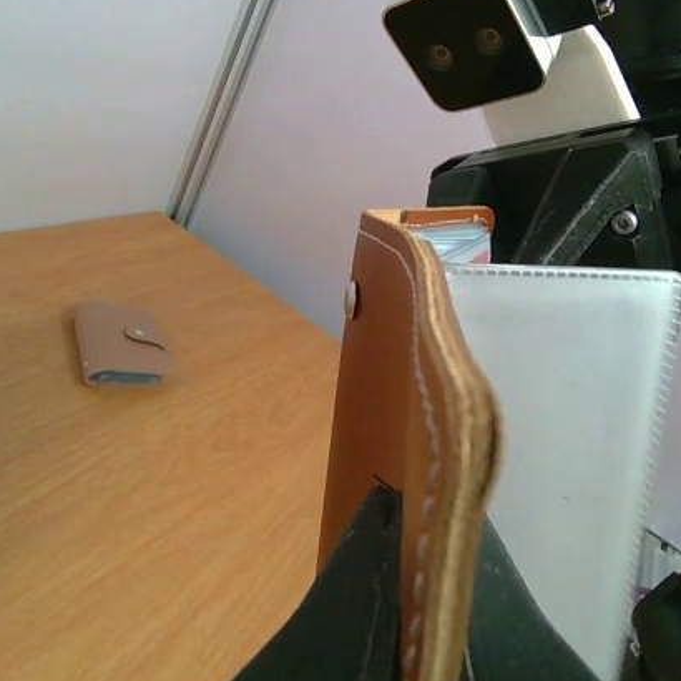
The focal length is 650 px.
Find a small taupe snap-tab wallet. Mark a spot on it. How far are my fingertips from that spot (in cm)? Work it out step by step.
Where the fingertips would meet: at (419, 522), depth ≈ 9.5 cm
Small taupe snap-tab wallet: at (123, 346), depth ≈ 62.1 cm
Ahead = object depth − fingertip depth = 62.1 − 9.5 = 52.6 cm
Right of the fingertips ≈ -28.0 cm
Down from the fingertips ≈ 1.8 cm
Total distance = √(ahead² + right² + down²) = √(52.6² + (-28.0)² + 1.8²) = 59.6 cm
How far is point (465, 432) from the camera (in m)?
0.064
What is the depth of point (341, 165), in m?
0.855
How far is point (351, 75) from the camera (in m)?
0.823
